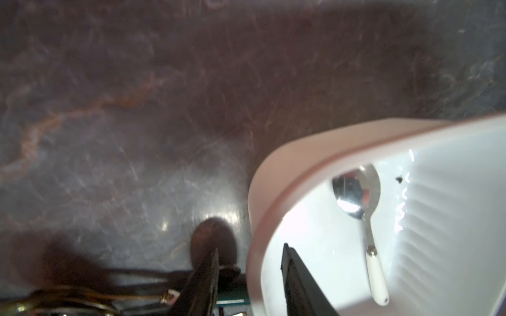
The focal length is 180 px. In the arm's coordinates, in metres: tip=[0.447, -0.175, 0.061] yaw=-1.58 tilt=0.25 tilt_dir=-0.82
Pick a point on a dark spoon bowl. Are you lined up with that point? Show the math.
Dark spoon bowl: at (213, 240)
Spot straight below the gripper: (251, 257)
Error right in the picture ~ -0.023 m
Error up in the picture ~ -0.025 m (as if seen from straight overhead; perspective puts the point's pixel above the landing spot)
Picture right, in the arm's axes = (cos(yaw), sin(yaw)) = (cos(-1.58), sin(-1.58)) = (-0.009, -1.000)
Picture up, in the arm's axes = (-sin(yaw), cos(yaw)) = (1.000, -0.009)
Move = error right * picture right + error up * picture up = -0.023 * (-0.009, -1.000) + (-0.025) * (1.000, -0.009) = (-0.025, 0.023) m
Target = tip + move = (0.447, -0.175) + (-0.025, 0.023) = (0.422, -0.152) m
Length of the move = sqrt((-0.025)**2 + 0.023**2) = 0.034 m
Lined up (within 0.02 m)? 0.034 >= 0.02, so no
